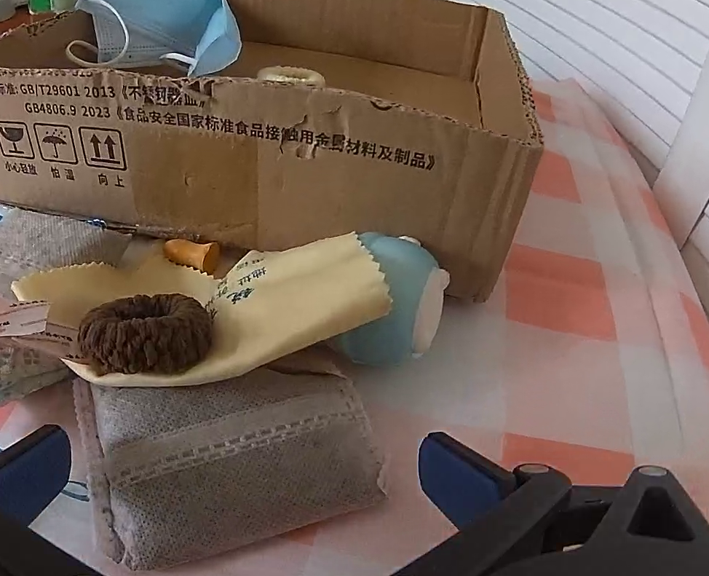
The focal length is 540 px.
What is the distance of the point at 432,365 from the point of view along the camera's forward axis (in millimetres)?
202

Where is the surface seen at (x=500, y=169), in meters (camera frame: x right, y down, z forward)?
(0.051, -0.040, 0.178)

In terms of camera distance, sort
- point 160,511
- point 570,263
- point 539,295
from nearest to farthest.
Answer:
point 160,511 → point 539,295 → point 570,263

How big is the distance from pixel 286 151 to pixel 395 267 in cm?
5.7

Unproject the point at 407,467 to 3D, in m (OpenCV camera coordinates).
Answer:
(0.019, 0.057, 0.170)

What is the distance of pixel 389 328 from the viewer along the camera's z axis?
0.566 ft

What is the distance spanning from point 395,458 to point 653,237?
8.99 inches

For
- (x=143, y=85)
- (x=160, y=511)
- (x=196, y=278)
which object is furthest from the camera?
(x=196, y=278)

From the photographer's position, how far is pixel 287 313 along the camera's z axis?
16.0 centimetres

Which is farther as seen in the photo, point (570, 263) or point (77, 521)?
point (570, 263)

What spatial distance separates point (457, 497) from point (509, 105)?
189 mm

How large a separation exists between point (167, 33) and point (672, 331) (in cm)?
33.8

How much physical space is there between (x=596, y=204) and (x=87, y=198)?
0.931ft

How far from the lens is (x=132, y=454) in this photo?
5.52 inches

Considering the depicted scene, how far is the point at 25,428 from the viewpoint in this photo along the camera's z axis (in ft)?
0.501

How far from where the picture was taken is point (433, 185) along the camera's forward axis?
0.610 ft

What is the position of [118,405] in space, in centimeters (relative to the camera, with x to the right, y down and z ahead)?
(-7.0, 3.5, 14.9)

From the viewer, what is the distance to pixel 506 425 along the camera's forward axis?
0.611 feet

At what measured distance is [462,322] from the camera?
8.67 inches

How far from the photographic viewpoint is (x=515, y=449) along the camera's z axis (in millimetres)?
179

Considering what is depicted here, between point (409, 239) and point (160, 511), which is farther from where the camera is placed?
point (409, 239)

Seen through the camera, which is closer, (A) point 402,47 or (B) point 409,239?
(B) point 409,239

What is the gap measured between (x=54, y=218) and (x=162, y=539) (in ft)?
0.486
